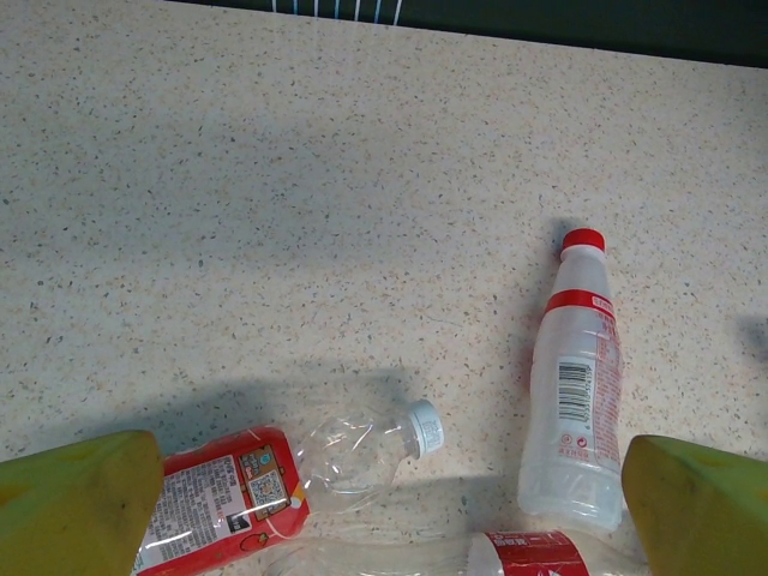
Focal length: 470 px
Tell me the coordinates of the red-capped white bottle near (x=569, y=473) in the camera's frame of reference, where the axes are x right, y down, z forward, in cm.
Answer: (10.0, 10.0, 25.0)
